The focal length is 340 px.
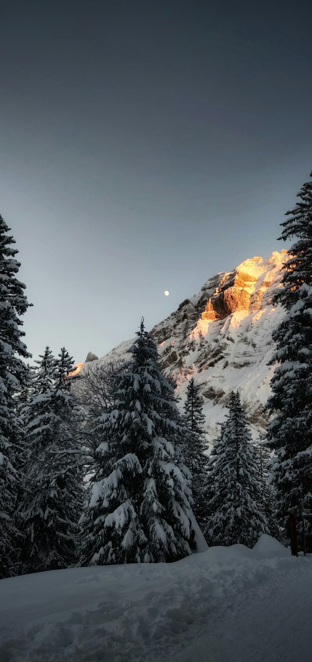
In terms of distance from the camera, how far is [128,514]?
1031cm

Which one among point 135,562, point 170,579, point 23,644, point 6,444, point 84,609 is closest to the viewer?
point 23,644

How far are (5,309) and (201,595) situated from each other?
38.5ft

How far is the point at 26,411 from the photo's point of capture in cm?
1958

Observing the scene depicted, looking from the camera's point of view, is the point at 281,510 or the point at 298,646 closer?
the point at 298,646

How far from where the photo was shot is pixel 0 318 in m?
13.8

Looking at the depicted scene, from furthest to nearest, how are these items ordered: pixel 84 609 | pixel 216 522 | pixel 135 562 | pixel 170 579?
1. pixel 216 522
2. pixel 135 562
3. pixel 170 579
4. pixel 84 609

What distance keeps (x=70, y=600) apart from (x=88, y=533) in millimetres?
7414

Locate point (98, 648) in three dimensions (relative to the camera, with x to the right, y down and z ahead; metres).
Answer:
(-0.60, 3.32, 3.59)

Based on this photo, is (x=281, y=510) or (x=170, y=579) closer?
(x=170, y=579)

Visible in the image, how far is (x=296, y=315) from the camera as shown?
1339cm

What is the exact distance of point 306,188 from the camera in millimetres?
15045

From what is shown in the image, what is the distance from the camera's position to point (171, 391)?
13075 mm

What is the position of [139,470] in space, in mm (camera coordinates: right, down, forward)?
(-516, 4434, 10806)

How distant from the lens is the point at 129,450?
38.8 feet

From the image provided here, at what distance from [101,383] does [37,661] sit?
1277 cm

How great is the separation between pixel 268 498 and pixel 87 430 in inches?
990

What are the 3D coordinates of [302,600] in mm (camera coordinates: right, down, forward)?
(2380, 4375, 5595)

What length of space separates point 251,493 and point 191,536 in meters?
13.5

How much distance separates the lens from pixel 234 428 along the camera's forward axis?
79.0 feet

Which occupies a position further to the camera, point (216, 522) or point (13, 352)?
point (216, 522)

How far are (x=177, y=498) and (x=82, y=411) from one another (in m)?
7.34

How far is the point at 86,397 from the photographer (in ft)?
51.0
